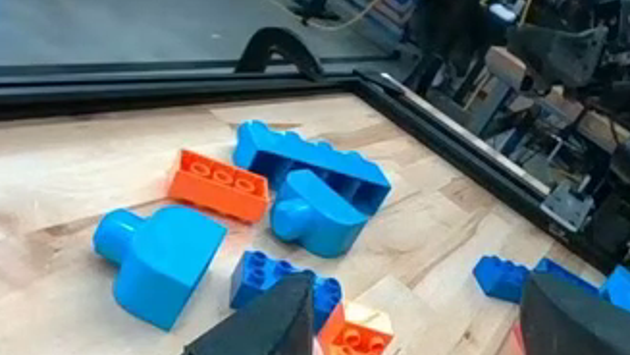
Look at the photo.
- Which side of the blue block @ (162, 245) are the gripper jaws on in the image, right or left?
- Right.
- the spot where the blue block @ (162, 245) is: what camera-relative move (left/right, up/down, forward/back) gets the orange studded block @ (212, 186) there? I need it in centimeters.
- 0.4 cm to the left, 2.8 cm down, 8.1 cm back.
